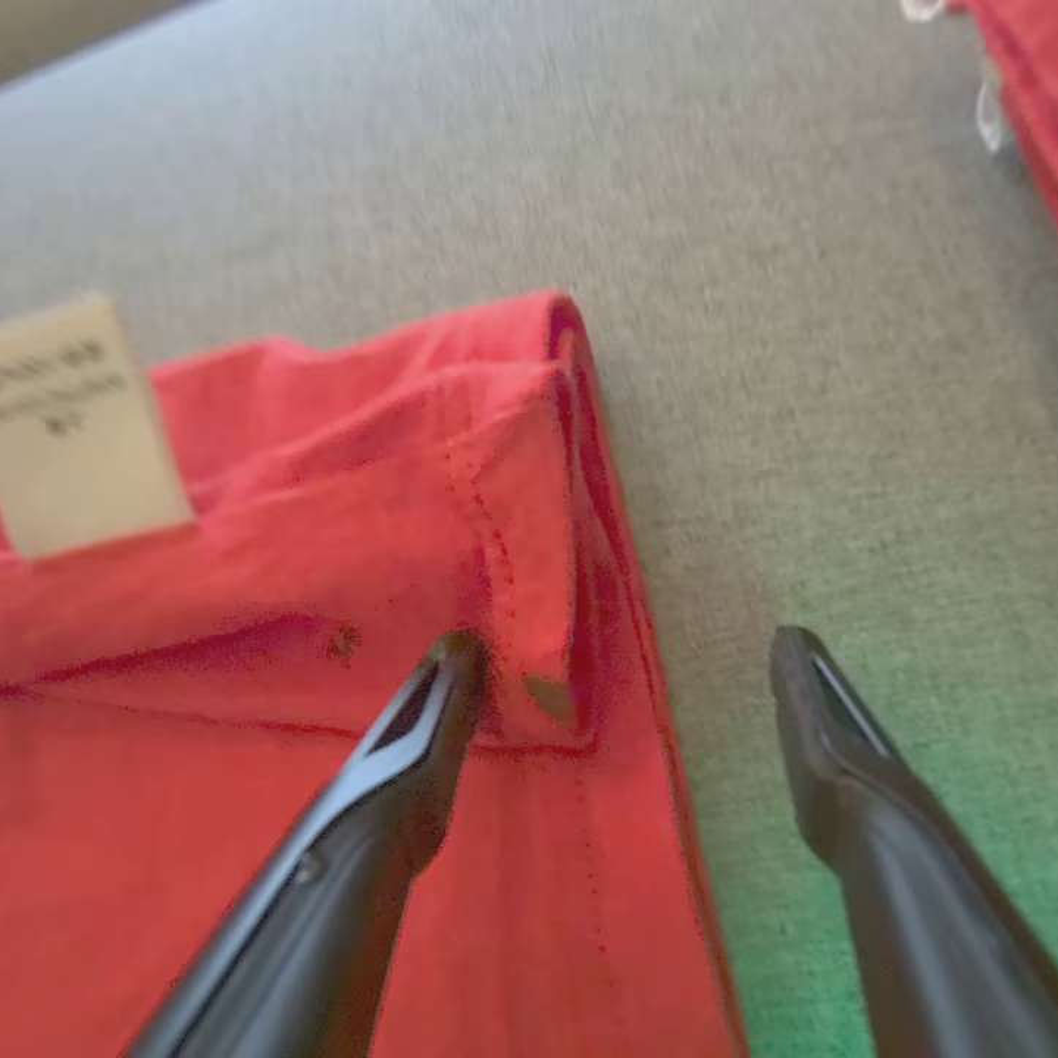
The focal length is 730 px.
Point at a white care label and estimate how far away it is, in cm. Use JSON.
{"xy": [58, 401], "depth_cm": 10.0}
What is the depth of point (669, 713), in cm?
11.1
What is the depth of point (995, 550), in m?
0.110
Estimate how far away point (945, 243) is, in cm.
12.9
